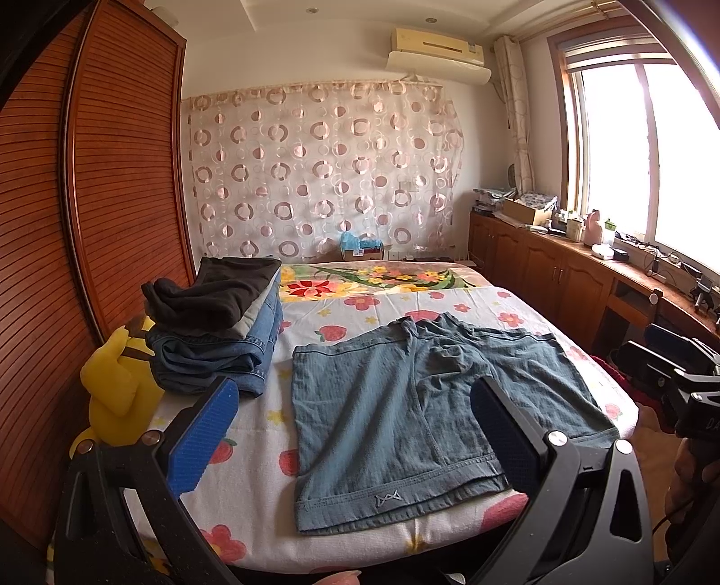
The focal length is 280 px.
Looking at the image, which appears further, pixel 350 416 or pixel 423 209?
pixel 423 209

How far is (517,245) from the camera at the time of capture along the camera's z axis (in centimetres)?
170.0

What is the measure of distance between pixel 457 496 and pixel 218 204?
7.848 feet

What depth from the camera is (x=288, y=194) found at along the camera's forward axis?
2050 millimetres

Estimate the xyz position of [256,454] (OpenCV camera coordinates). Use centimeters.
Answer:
(-10.3, 16.0, 25.4)

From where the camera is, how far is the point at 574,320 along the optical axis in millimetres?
1225

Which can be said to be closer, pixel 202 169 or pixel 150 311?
pixel 150 311

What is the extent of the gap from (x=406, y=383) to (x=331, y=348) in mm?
133

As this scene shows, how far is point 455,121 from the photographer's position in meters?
1.88

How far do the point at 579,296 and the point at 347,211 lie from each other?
178.8cm

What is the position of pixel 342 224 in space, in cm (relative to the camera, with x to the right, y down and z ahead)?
(-8.7, -64.5, 220.8)

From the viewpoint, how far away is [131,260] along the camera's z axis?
778mm

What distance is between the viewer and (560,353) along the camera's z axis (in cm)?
36.9

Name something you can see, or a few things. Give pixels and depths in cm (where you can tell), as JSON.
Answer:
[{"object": "floral bedsheet", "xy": [351, 315], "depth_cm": 52.6}, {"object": "yellow plush toy", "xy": [117, 387]}, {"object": "wooden wardrobe", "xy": [90, 203]}]

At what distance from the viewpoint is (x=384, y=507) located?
19.8 cm

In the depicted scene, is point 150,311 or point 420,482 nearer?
point 420,482

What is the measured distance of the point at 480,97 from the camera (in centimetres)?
178.5

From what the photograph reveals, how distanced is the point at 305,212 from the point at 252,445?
208.5cm
